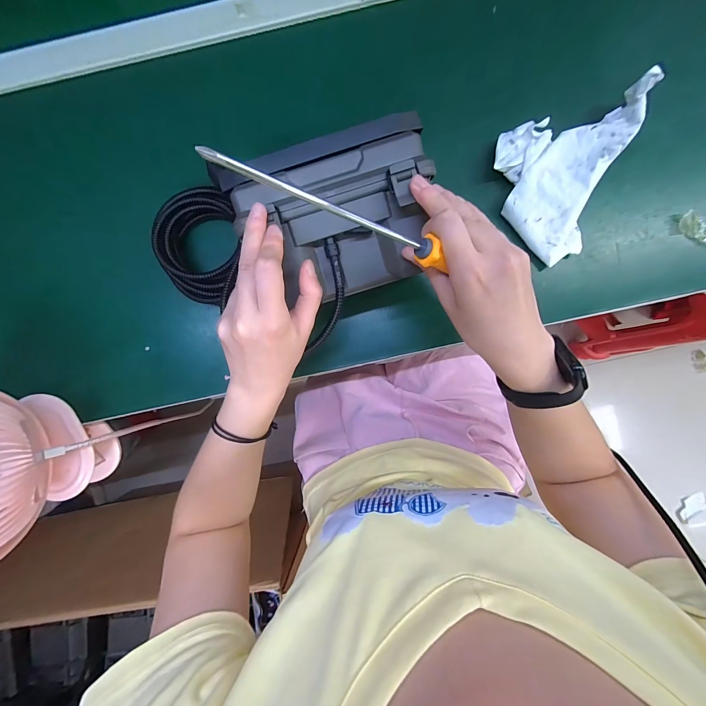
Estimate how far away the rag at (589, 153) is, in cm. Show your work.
Opposite edges: (651, 67), (555, 264)
True span ≈ 23.8 cm
Apparent span = sqrt((651 - 555)^2 + (264 - 67)^2) = 219 px
Focal length ≈ 310 px
Distance from the camera = focal length * true span / apparent span = 310 * 23.8 / 219 = 33.7 cm
